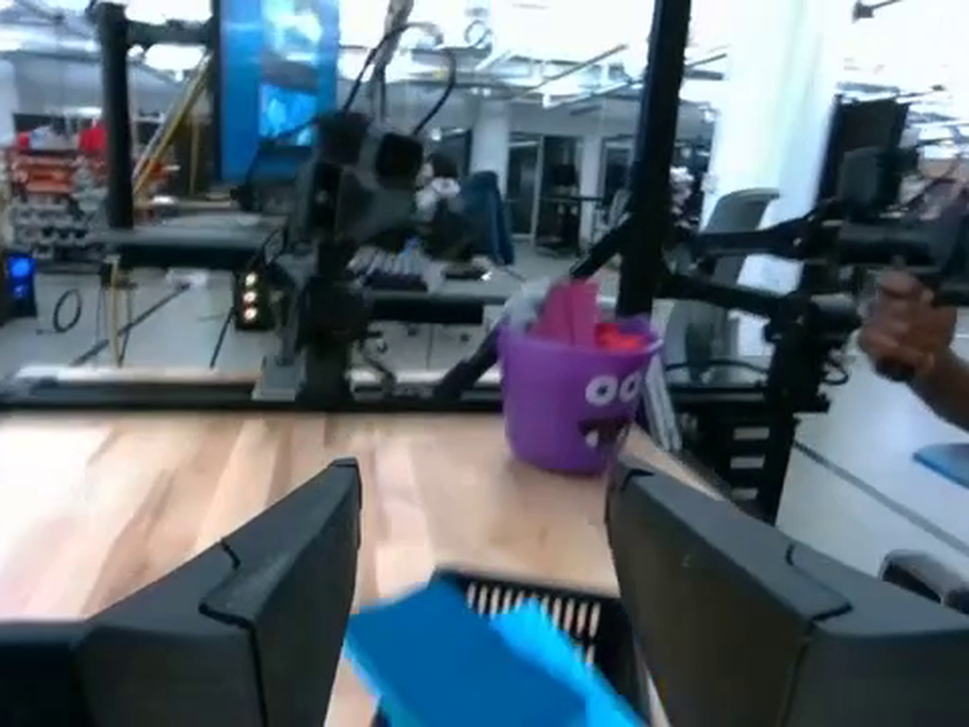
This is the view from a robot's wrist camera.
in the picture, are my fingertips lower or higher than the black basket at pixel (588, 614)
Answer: higher
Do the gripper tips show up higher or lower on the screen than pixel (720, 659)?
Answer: higher
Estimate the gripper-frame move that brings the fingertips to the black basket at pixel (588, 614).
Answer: right by 7.5 centimetres; down by 19.0 centimetres; forward by 19.1 centimetres
